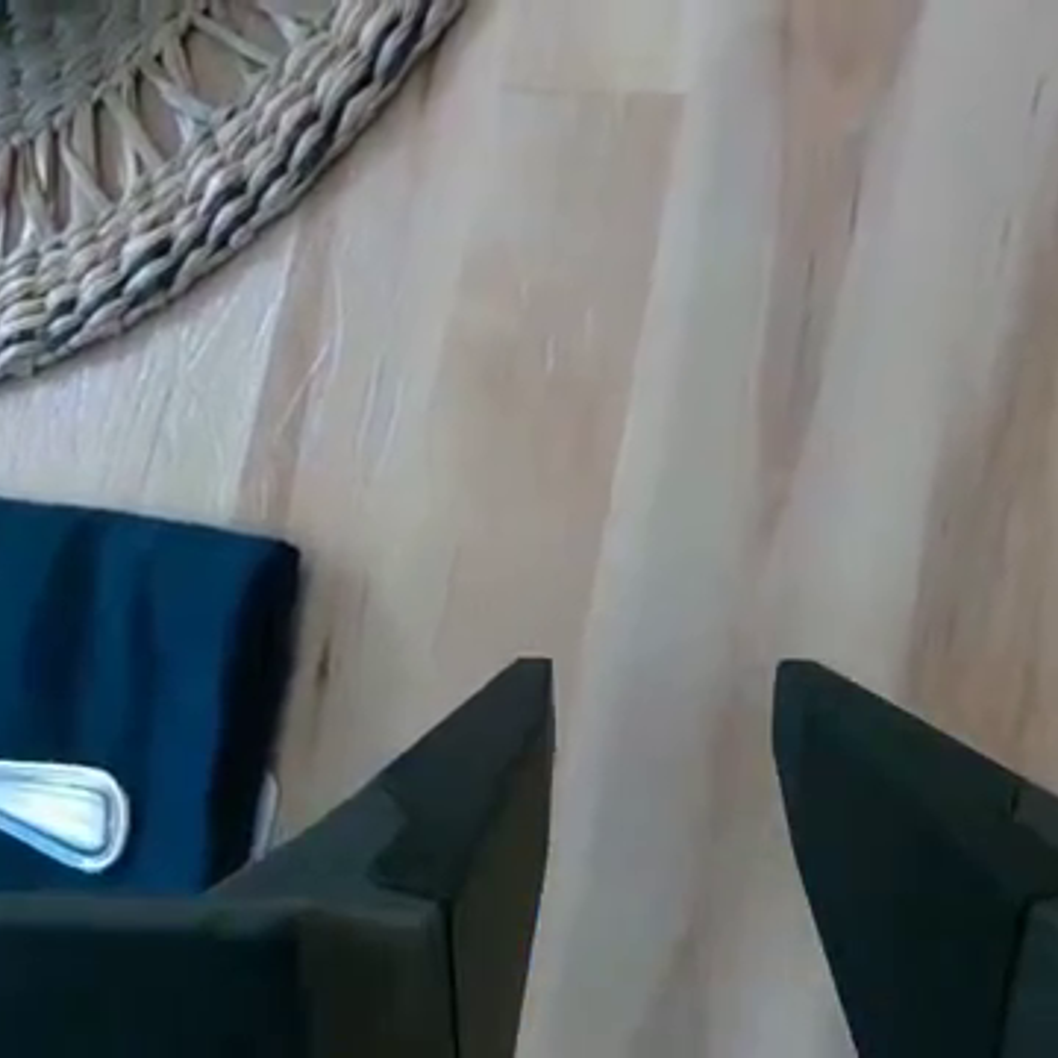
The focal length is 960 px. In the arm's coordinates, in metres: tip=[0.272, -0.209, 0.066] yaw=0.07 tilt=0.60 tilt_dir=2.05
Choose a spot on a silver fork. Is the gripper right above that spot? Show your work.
Silver fork: pixel (51, 806)
Going straight down, the gripper lands at: (730, 713)
Error right in the image: about -0.149 m
Error up in the image: about -0.021 m
Image right, in the arm's axes = (cos(yaw), sin(yaw)) = (cos(0.07), sin(0.07)) = (0.998, 0.070)
Image up, in the arm's axes = (-sin(yaw), cos(yaw)) = (-0.070, 0.998)
Move = error right * image right + error up * image up = -0.149 * (0.998, 0.070) + (-0.021) * (-0.070, 0.998) = (-0.147, -0.031) m
New position = tip + move = (0.272, -0.209) + (-0.147, -0.031) = (0.125, -0.240) m
Distance to move = sqrt((-0.147)^2 + (-0.031)^2) = 0.150 m
Lined up (within 0.02 m)? 0.150 >= 0.02, so no
